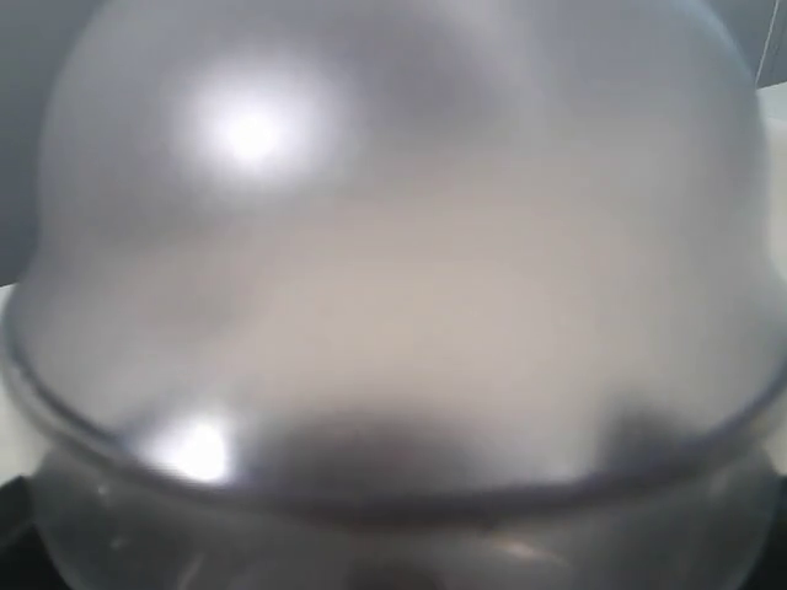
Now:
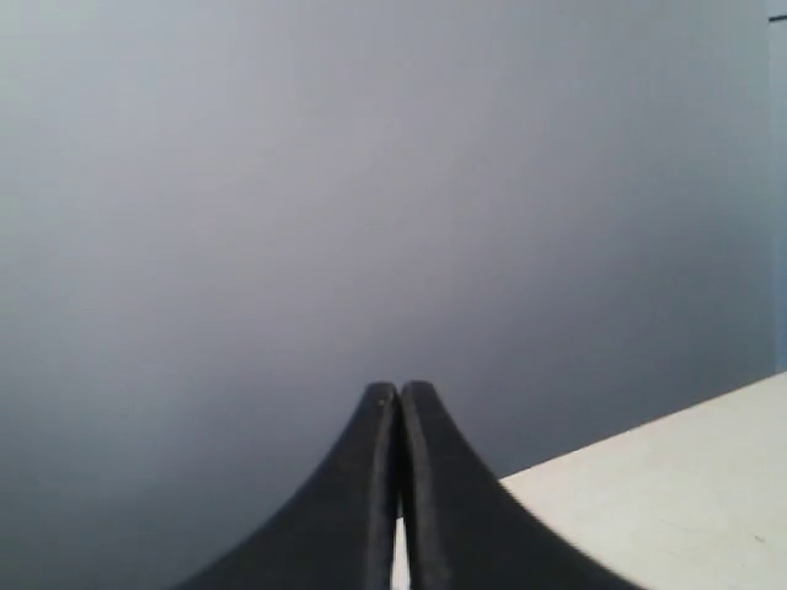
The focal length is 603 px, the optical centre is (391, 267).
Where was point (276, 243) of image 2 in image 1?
out of view
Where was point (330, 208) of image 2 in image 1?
out of view
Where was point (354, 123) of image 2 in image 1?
out of view
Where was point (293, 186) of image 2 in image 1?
out of view
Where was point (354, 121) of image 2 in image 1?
out of view
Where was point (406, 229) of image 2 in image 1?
out of view
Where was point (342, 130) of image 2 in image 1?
out of view
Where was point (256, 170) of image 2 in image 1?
out of view
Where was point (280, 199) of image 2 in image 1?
out of view
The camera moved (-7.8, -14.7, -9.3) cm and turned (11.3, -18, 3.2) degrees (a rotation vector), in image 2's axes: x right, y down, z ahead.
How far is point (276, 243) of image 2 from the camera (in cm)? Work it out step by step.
Match in image 1: out of view, so can't triangulate
Estimated depth ≈ 80.5 cm
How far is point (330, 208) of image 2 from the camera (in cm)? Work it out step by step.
Match in image 1: out of view, so can't triangulate
Estimated depth ≈ 81.1 cm
